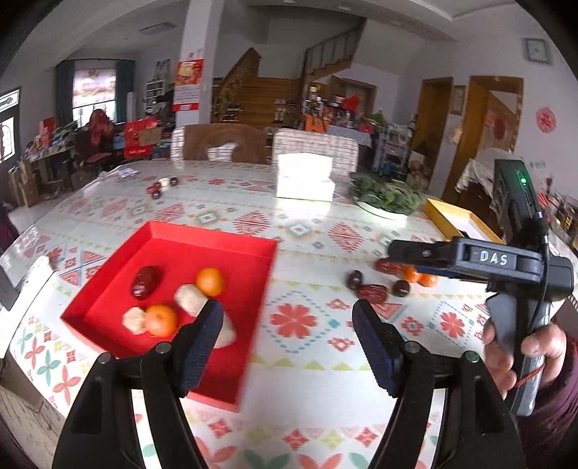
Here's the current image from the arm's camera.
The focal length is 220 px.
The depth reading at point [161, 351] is 3 inches.
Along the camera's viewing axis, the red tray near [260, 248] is 13 inches out.
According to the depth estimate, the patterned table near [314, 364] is 8 inches from the camera.
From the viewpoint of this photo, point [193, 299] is 9 inches away.
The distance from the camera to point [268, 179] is 25 inches.
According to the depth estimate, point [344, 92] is 150 inches from the camera.
